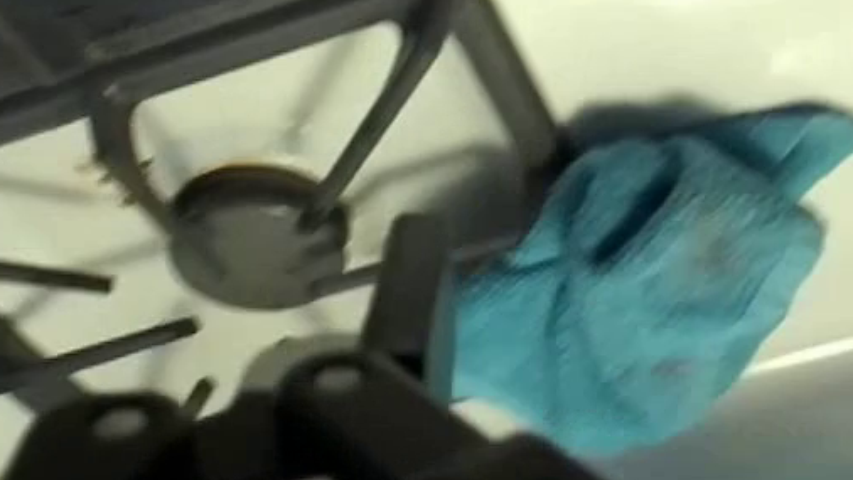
Give your best guess for how wide the blue cloth is.
(A) 15.0 cm
(B) 9.1 cm
B
Need the blue cloth's length.
(A) 16.2 cm
(B) 76.0 cm
(C) 35.1 cm
A
